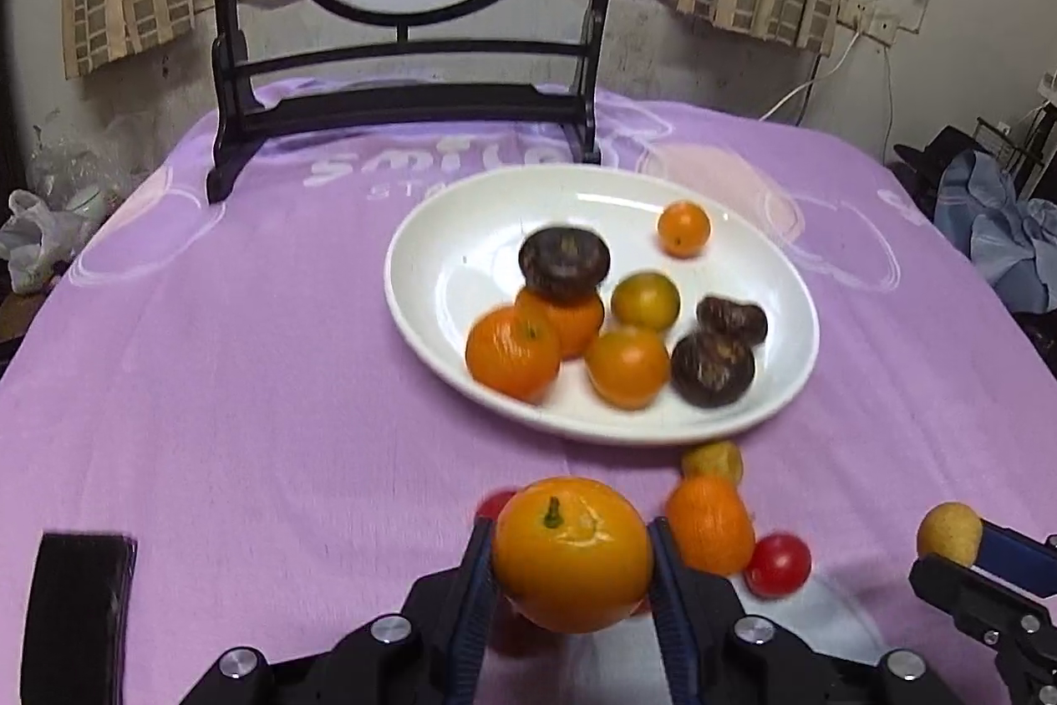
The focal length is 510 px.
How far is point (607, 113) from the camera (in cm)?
51.3
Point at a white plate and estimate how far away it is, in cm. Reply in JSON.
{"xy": [780, 392], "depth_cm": 24.1}
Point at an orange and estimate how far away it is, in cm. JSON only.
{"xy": [572, 555], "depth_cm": 9.6}
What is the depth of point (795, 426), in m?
0.272
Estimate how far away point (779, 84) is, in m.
0.964
